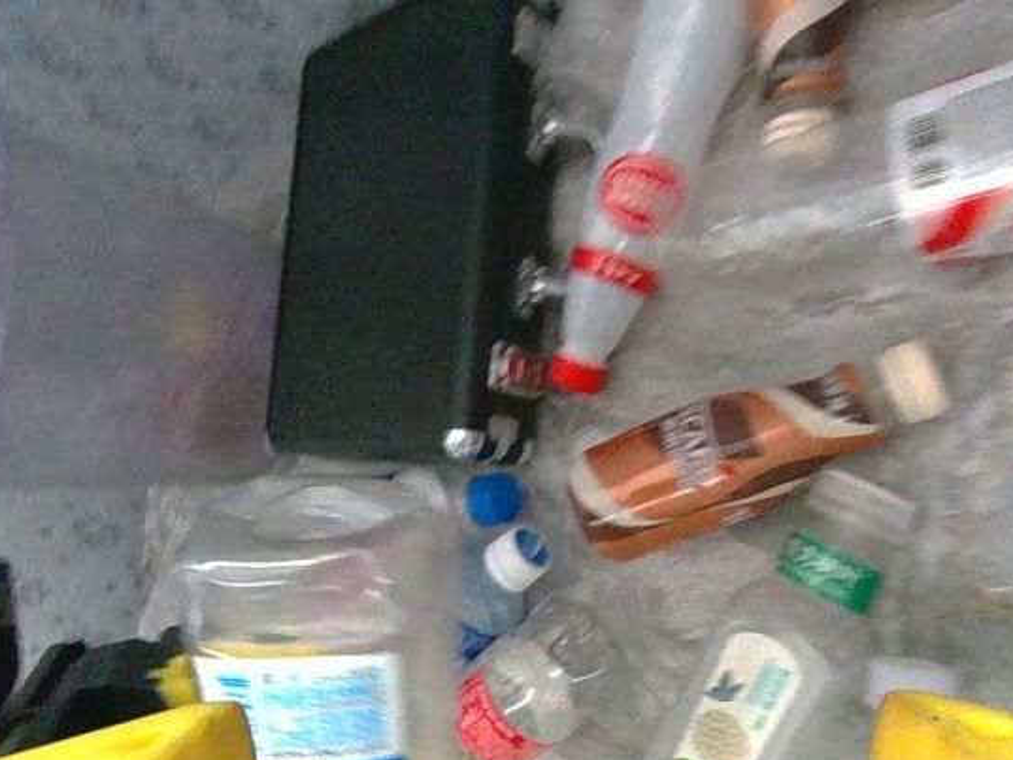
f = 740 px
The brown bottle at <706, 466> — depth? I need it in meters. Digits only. 0.312
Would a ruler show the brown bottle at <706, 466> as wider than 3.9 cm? Yes
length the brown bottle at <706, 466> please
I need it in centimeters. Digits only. 16.1
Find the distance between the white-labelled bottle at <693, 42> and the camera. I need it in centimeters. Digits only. 34.4
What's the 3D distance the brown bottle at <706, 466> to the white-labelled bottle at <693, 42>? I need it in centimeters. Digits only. 20.2
